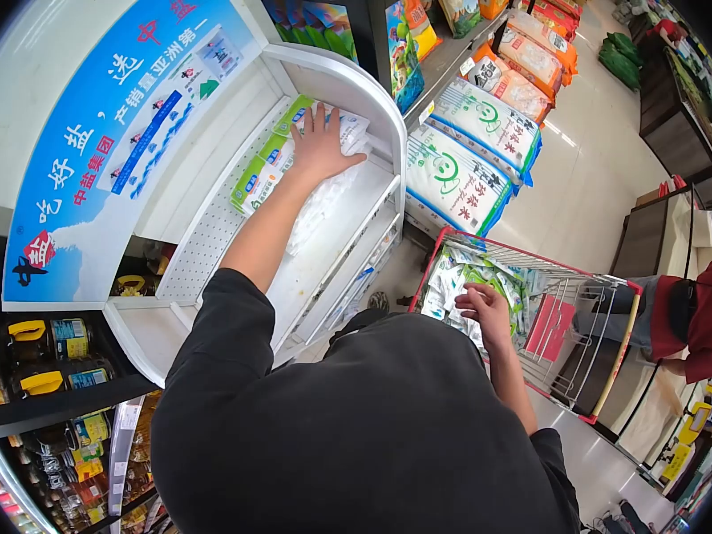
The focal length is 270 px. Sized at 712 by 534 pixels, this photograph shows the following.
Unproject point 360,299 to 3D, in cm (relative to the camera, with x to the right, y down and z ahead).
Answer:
(2.4, 18.5, 154.0)

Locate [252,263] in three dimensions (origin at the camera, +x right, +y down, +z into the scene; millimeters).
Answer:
(-153, -6, 386)

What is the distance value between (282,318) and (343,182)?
0.34 metres

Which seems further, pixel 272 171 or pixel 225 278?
pixel 272 171

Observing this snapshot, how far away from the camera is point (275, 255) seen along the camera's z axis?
41.0cm

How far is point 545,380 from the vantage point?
0.80 metres

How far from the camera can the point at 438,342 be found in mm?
392

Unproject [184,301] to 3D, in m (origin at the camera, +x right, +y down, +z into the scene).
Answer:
(-0.439, 0.086, 0.597)

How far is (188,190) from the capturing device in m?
0.47

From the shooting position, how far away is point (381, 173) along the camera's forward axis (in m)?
0.62

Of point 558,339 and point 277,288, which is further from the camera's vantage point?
point 558,339

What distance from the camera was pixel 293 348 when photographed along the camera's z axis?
86.5 centimetres

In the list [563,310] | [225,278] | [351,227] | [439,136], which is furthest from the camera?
[439,136]

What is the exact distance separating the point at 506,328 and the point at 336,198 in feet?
1.46

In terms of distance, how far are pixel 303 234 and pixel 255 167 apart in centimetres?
18.6

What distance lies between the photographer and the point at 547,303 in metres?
0.79

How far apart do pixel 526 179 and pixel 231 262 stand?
3.866 ft

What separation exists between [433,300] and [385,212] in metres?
0.37

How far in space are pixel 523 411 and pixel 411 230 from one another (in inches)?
47.47

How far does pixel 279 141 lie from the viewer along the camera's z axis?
54.2 cm

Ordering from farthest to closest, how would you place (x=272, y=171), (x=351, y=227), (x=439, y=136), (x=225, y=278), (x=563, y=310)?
(x=439, y=136) > (x=563, y=310) > (x=351, y=227) > (x=272, y=171) > (x=225, y=278)

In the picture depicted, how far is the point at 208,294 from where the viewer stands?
355 mm

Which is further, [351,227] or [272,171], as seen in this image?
[351,227]
